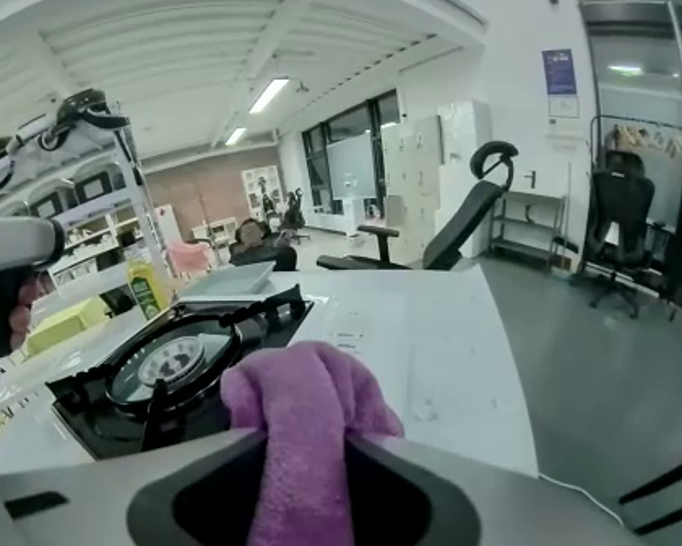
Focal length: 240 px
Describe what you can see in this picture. Your gripper is holding a purple cloth over a white table with a black gas stove on it, in a bright room with office chairs, shelves and lockers.
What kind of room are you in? an office or lab-like workspace
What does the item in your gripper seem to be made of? soft, fluffy fabric
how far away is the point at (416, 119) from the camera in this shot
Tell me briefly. 2726 millimeters from the camera.
